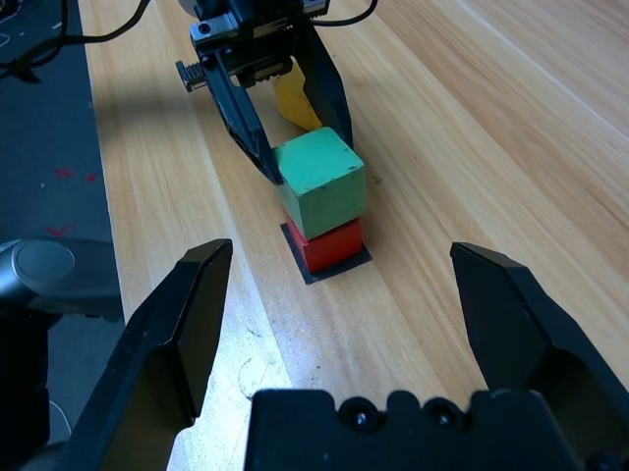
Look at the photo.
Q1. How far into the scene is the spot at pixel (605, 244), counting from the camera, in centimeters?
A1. Maybe 25.4 cm.

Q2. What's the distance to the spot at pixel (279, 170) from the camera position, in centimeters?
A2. Maybe 20.9 cm.

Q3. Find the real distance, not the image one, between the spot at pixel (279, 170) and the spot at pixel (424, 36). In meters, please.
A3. I'd say 0.283 m.

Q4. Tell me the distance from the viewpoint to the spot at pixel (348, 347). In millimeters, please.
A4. Around 238 mm.

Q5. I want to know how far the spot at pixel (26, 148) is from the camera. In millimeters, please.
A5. That's 1521 mm.

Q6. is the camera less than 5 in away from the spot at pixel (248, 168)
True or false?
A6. false

